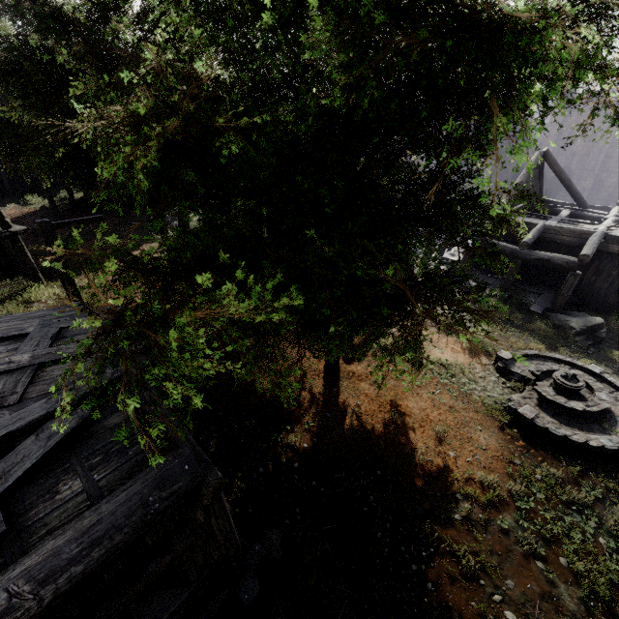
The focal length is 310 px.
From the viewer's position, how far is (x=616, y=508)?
6.99 meters

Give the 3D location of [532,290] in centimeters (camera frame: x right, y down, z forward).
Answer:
(1124, -95, 1560)

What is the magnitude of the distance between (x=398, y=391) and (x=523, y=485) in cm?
374

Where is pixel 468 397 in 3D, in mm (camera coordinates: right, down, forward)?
(5040, 2773, 9805)

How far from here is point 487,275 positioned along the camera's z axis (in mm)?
16125

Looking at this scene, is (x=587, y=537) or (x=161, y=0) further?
(x=161, y=0)

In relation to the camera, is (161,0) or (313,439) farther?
(161,0)

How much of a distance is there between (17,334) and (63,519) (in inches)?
182

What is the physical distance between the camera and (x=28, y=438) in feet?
13.2

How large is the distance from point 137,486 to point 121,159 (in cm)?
357

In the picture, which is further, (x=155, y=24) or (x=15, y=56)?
(x=155, y=24)

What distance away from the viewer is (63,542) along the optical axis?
9.89ft

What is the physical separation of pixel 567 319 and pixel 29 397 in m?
17.7

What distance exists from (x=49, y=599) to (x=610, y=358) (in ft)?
54.6

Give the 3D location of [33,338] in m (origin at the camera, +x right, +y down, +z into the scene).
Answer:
(-5.59, 0.58, 6.26)

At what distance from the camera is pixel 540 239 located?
619 inches

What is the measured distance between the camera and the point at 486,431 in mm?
8672

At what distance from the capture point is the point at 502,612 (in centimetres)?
538

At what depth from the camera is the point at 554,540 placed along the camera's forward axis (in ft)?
21.1

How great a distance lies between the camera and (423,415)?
9.13 m

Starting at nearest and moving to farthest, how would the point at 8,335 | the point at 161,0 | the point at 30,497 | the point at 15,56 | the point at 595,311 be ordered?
the point at 30,497 < the point at 8,335 < the point at 15,56 < the point at 161,0 < the point at 595,311

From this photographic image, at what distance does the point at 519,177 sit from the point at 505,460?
1685 centimetres

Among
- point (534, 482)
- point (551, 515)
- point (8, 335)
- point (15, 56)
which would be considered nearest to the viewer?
point (8, 335)
